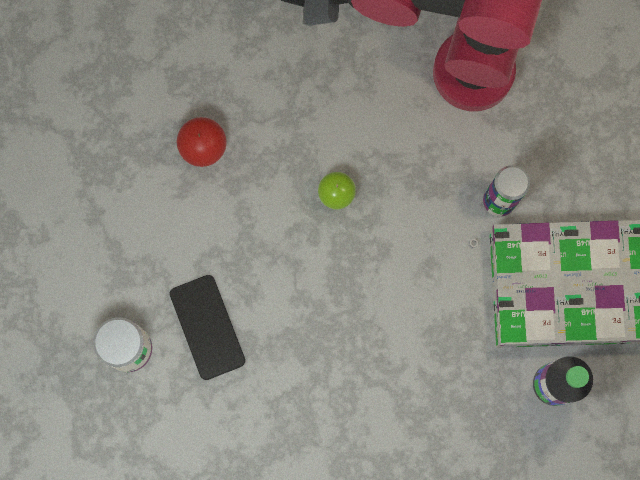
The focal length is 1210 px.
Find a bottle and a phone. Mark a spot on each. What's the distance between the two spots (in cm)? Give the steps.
Bottle: at (563, 381), depth ≈ 173.6 cm
Phone: at (207, 327), depth ≈ 189.1 cm
Difference in the image plane ≈ 52.9 cm
Depth difference = 189.1 - 173.6 = 15.5 cm
Distance = √(difference in the image plane² + depth difference²) = √(52.9² + 15.5²) = 55.1 cm
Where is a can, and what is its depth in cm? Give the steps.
Pixel: (506, 190)
Edge pixels: (492, 181), (520, 200)
Span in the image = √((520 - 492)² + (200 - 181)²) = 34 px
True span ≈ 4.9 cm
Depth = focal length × true span / span in the image = 1210 × 4.9 / 34 = 174.4 cm
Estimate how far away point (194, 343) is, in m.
1.886
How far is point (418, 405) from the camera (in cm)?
187.9
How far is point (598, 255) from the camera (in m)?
1.868
